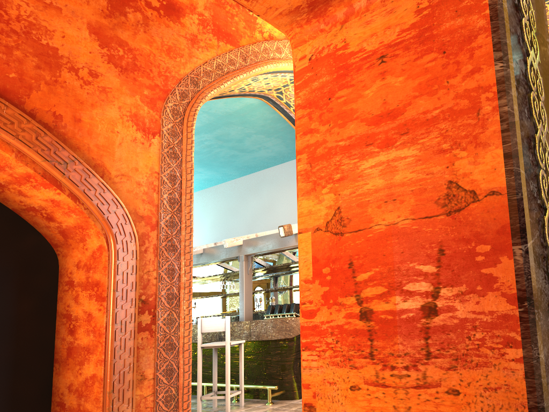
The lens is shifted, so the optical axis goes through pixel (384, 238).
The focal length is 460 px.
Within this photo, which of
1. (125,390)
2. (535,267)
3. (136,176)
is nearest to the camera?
(535,267)

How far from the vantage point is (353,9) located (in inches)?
85.5

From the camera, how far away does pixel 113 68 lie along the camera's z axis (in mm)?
3713

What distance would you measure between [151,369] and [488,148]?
3.25 metres

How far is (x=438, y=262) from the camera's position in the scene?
5.95 ft

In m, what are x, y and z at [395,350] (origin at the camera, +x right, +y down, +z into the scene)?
(0.05, 0.46, 1.88)

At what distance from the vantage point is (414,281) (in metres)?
1.86

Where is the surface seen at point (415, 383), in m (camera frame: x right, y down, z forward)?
(0.13, 0.58, 1.82)

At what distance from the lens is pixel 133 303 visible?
3.56 metres

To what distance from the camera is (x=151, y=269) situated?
3764 mm

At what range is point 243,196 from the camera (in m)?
10.2

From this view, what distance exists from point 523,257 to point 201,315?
33.5 feet

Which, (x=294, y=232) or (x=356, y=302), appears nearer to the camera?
(x=356, y=302)

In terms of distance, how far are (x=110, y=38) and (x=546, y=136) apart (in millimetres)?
3597

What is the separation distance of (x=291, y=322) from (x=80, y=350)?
3440 mm

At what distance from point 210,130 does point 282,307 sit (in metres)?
3.25

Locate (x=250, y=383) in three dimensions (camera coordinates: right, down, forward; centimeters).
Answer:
(-211, 232, 732)

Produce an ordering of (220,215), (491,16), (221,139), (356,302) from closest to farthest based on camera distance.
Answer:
(491,16) → (356,302) → (221,139) → (220,215)

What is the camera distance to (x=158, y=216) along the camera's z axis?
387cm

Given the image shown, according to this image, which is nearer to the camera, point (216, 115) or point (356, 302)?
point (356, 302)

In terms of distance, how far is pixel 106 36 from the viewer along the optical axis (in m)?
3.70

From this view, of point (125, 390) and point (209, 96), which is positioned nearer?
point (125, 390)

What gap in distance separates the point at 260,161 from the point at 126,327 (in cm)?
632
